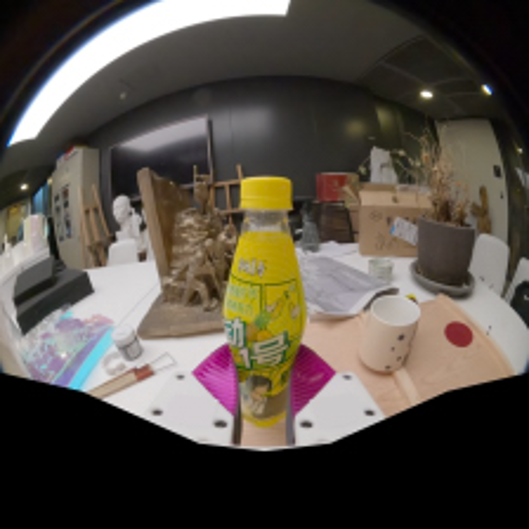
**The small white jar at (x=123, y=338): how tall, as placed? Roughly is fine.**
6 centimeters

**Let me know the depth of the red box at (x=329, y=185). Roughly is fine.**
187 centimeters

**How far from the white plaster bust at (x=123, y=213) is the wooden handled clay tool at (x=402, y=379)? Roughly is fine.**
265 centimeters

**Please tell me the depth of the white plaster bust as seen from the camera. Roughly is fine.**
195 centimeters

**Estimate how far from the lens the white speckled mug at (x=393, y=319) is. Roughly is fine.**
29 centimeters

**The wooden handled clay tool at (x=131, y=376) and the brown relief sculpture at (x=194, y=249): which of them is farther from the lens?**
the brown relief sculpture

